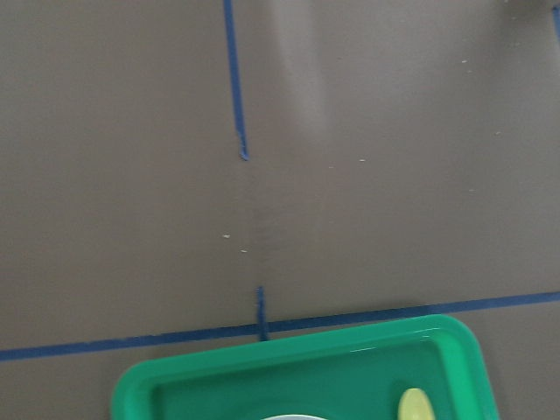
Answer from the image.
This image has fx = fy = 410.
Looking at this photo, what's the depth of the surface at (554, 35)? Round it. Answer in a sentence.
The distance between the lens and the surface at (554, 35) is 48 centimeters.

Estimate the distance that separates the surface at (227, 244) and the surface at (75, 380). Round it. Answer in a sentence.
The distance separating the surface at (227, 244) and the surface at (75, 380) is roughly 20 centimeters.

As seen in the photo, which lies farther from the camera: the surface at (313, 80) or the surface at (429, 333)? Answer in a sentence.
Seen from the camera, of the surface at (313, 80) and the surface at (429, 333) the further one is the surface at (313, 80).

Tell me how far into the scene the surface at (75, 380) sits, measured from the camera. Round it. Answer in a sentence.
From where the picture was taken, the surface at (75, 380) is about 40 centimeters away.

Need depth of the surface at (227, 244) from the camera. Round it. Answer in a sentence.
Relative to the camera, the surface at (227, 244) sits at a depth of 41 centimeters.

camera to the surface at (255, 59) distance pls
Round it. Answer in a sentence.
The range from the camera to the surface at (255, 59) is 45 centimeters.

Camera-to-surface at (11, 158) range? Round it. Answer in a sentence.
By my estimate, the surface at (11, 158) is 42 centimeters from the camera.

